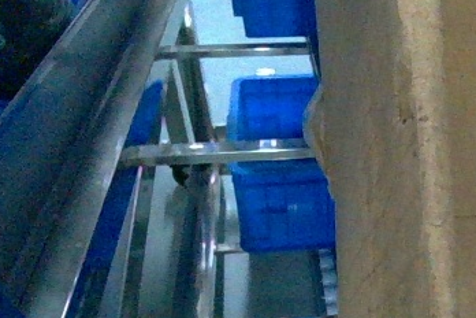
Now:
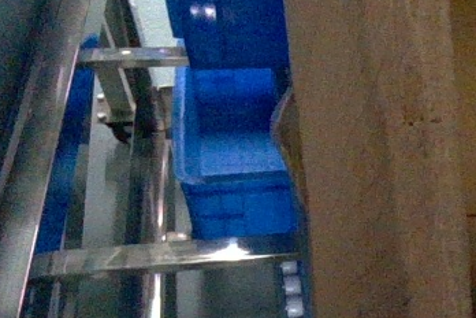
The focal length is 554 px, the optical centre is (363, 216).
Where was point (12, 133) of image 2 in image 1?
[114, 74]
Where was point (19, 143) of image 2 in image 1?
[119, 79]
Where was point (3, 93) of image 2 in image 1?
[109, 49]
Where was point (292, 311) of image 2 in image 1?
[327, 296]
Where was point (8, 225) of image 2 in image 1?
[111, 116]
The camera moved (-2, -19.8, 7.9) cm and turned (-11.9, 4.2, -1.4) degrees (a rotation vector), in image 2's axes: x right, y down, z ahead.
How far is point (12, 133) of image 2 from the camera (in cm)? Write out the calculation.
Match in image 1: (114, 74)
Lens distortion: small
Without the rotation = (114, 74) rotated by (11.9, -4.2, 1.4) degrees = (45, -74)
Parallax in y = -74 - 133 = -207 px
Pixels from centre = -74 - 216 = -290 px
Depth = (focal length · move down - pixels from centre · move ahead) / parallax = (554 · (-19.8) - (-290) · 7.9) / (-207) = (-10969.2 - (-2291)) / (-207) = -8678.2 / (-207) = 41.9 cm
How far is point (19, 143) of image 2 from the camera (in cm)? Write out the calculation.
Match in image 1: (119, 79)
Lens distortion: small
Without the rotation = (119, 79) rotated by (11.9, -4.2, 1.4) degrees = (52, -67)
Parallax in y = -67 - 143 = -210 px
Pixels from centre = -67 - 216 = -283 px
Depth = (focal length · move down - pixels from centre · move ahead) / parallax = (554 · (-19.8) - (-283) · 7.9) / (-210) = (-10969.2 - (-2235.7)) / (-210) = -8733.5 / (-210) = 41.6 cm
